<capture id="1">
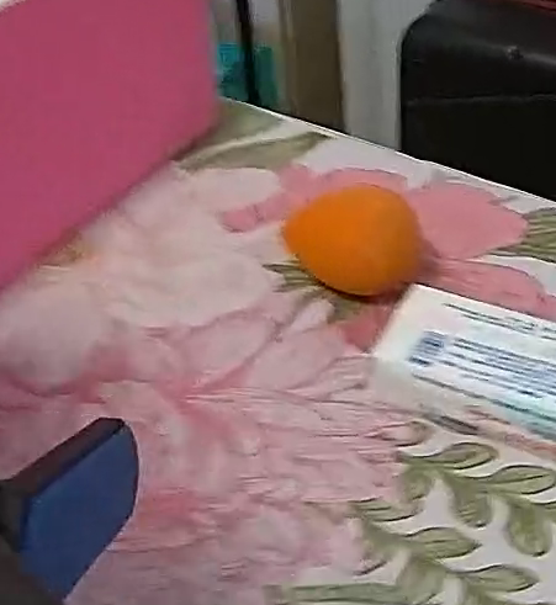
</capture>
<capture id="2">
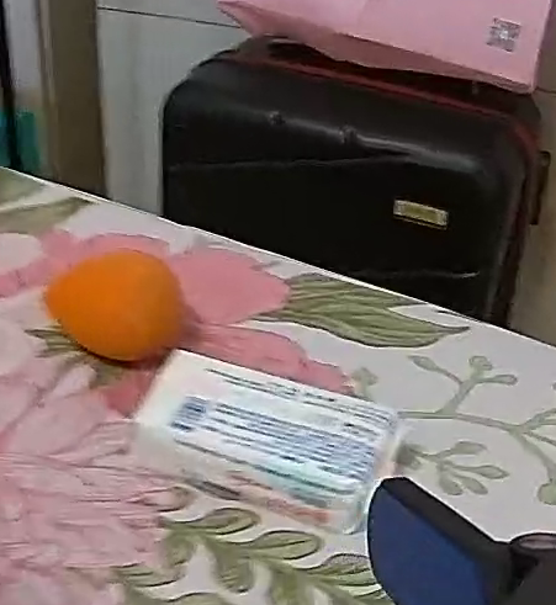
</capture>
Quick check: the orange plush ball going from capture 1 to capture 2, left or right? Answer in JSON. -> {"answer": "left"}
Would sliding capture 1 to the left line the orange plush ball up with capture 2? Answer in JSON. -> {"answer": "yes"}
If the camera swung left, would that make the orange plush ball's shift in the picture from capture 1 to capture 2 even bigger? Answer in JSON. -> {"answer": "no"}
